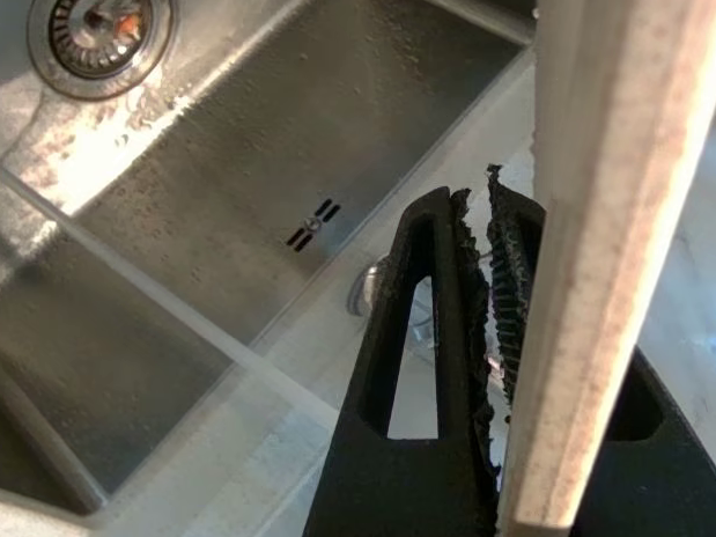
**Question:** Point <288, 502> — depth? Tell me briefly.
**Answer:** The range from the camera to point <288, 502> is 0.569 metres.

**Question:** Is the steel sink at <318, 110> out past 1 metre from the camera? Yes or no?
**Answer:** no

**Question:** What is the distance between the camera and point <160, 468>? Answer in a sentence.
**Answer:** As far as I can tell, point <160, 468> is 0.519 metres from the camera.

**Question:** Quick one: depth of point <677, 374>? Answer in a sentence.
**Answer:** Seen from the camera, point <677, 374> lies at a depth of 0.568 metres.

